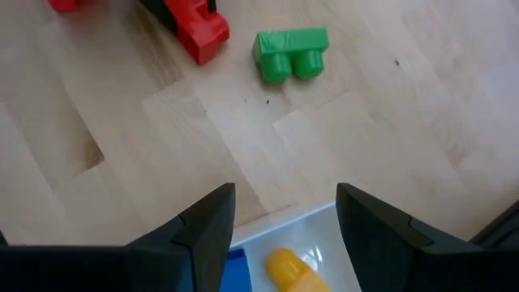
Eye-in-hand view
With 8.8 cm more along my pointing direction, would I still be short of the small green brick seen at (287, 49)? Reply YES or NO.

YES

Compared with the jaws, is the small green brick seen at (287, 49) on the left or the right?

right

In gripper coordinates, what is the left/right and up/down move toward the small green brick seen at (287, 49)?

right by 1.2 cm; up by 5.6 cm

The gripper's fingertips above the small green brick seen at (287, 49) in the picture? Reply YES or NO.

NO

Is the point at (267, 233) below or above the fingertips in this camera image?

below

